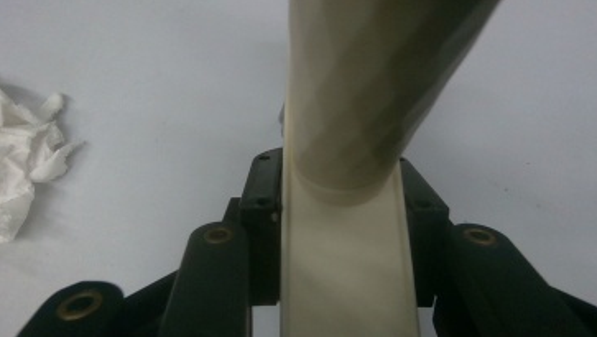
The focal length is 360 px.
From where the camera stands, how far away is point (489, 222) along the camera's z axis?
0.539 feet

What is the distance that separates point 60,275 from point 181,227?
5.8cm

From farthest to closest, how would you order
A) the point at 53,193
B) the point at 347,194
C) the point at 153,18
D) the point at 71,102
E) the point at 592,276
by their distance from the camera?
the point at 153,18 > the point at 71,102 > the point at 53,193 > the point at 592,276 > the point at 347,194

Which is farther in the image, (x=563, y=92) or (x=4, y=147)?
(x=563, y=92)

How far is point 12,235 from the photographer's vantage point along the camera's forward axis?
0.156 m

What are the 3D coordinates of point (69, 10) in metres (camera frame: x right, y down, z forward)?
(-0.148, -0.102, 0.225)

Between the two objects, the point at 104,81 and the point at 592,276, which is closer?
the point at 592,276

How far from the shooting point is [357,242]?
2.99 inches

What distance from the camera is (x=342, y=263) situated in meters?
0.074

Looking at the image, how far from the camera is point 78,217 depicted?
6.71 inches

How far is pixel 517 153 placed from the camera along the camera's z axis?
17.7 centimetres

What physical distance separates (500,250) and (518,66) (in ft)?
0.556

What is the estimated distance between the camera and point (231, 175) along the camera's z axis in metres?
0.177

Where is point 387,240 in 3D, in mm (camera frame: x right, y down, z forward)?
(19, 15, 76)

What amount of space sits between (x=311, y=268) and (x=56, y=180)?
0.540ft

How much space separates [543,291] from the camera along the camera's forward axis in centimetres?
5.8

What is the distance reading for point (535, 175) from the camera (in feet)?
0.565

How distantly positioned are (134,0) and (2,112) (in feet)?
0.353

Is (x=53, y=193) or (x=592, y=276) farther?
(x=53, y=193)

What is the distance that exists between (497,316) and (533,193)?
0.464ft

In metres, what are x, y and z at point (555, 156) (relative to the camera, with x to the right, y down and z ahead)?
(0.125, -0.006, 0.176)

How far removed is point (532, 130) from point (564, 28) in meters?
0.075

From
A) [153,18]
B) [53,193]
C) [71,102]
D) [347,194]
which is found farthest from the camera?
[153,18]
